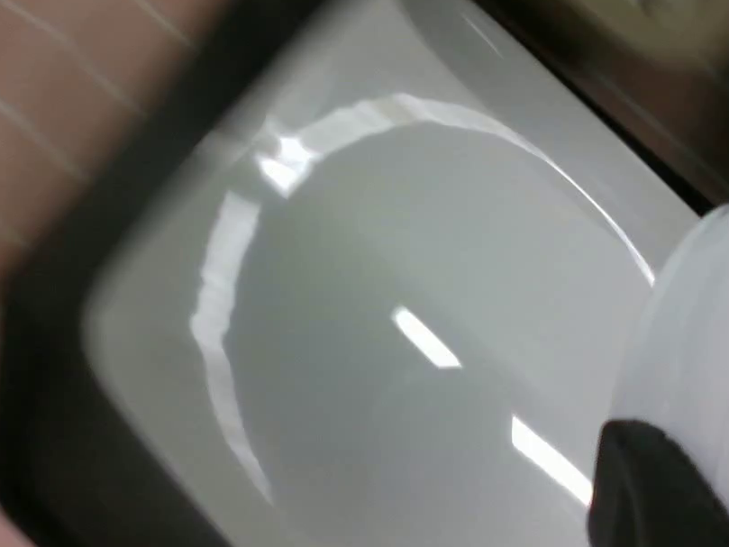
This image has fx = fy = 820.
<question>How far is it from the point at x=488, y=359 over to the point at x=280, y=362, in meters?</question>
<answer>Best guess: 0.09m.</answer>
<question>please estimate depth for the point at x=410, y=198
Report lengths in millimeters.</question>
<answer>Approximately 356mm.</answer>
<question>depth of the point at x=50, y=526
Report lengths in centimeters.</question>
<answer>About 33cm from the camera.</answer>
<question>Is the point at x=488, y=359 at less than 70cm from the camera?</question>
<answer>Yep</answer>
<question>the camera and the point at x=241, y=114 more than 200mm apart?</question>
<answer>Yep</answer>
